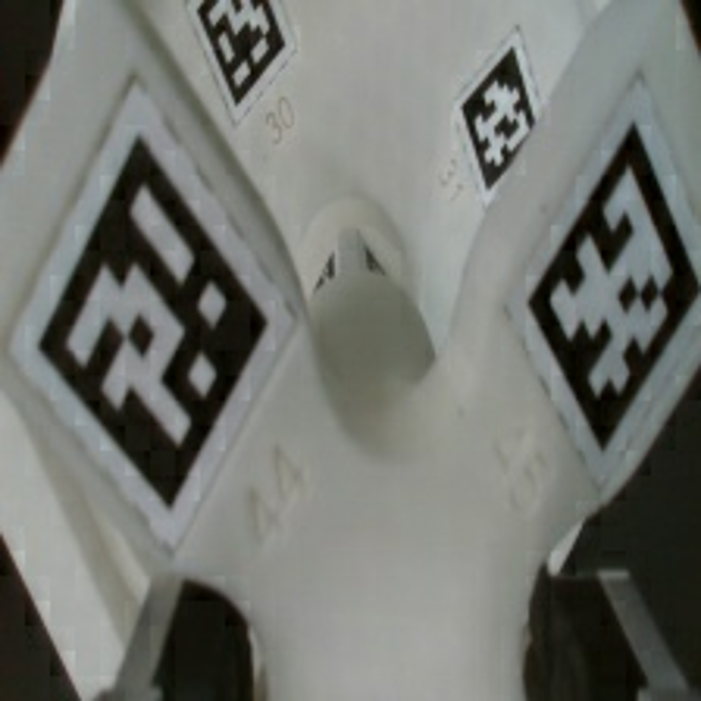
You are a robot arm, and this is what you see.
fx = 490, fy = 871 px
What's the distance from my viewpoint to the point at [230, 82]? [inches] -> 6.5 in
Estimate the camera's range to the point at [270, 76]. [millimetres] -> 166 mm
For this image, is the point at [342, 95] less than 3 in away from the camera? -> No
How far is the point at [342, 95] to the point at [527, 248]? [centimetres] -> 11.7 cm
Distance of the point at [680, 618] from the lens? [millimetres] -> 227 mm
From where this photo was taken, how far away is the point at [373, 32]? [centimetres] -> 16.6 cm
